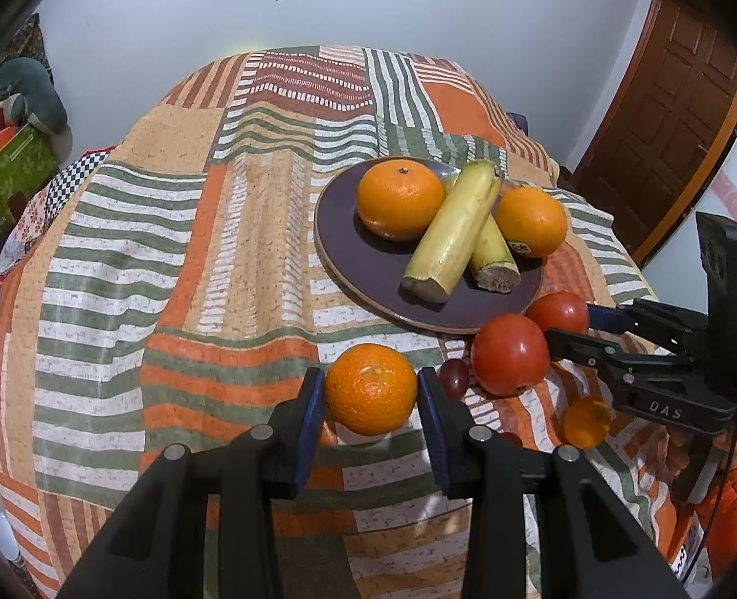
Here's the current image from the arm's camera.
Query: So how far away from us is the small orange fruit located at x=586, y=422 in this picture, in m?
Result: 0.134 m
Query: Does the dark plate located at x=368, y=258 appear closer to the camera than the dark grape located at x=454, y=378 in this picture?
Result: no
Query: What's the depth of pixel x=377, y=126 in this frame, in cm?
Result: 32.5 cm
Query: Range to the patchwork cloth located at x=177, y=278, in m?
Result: 0.192 m
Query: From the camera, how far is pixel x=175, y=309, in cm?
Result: 17.1 cm
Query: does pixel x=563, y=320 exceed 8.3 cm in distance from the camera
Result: yes
